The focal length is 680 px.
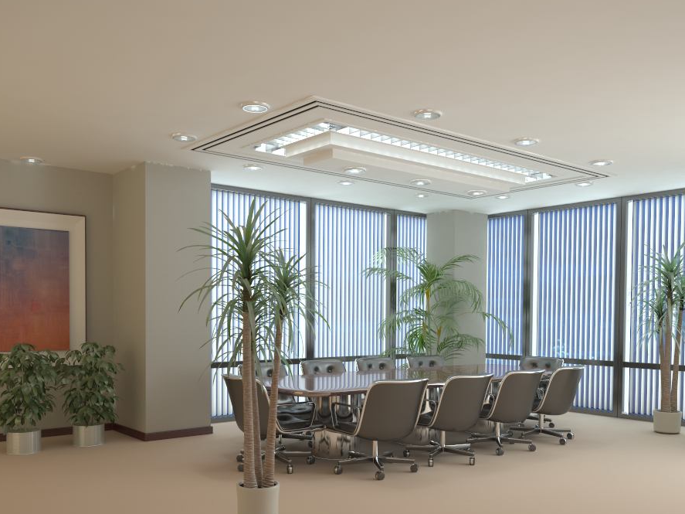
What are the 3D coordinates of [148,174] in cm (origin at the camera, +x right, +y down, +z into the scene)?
(-210, -88, 753)

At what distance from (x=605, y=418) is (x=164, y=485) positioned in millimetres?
6329

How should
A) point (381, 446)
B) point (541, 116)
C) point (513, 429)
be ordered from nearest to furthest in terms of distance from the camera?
point (541, 116) → point (381, 446) → point (513, 429)

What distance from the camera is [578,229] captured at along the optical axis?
10059mm

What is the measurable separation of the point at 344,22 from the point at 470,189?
4.32m

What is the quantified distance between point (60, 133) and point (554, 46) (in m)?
4.41

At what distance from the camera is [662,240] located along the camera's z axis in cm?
912

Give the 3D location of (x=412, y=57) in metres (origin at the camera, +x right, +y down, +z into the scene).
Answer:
(0.45, -1.26, 4.53)

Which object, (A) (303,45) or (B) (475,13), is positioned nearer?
(B) (475,13)

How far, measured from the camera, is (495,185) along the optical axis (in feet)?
26.3

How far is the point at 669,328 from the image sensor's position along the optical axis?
26.3 ft

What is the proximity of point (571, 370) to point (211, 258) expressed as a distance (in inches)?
180

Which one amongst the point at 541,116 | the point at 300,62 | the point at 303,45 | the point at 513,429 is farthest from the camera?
the point at 513,429

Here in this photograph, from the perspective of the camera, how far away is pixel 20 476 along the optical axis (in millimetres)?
5625

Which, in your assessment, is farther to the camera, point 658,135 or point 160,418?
point 160,418

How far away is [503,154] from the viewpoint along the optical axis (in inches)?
278

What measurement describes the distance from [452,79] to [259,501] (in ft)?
10.2

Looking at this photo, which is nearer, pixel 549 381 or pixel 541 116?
pixel 541 116

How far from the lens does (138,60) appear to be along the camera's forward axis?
15.1 feet

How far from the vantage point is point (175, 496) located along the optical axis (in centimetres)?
503

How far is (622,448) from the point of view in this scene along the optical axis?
23.1 feet

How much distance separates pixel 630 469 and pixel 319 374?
320cm

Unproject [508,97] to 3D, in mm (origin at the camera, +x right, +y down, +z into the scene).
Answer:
(1252, -1187, 5313)
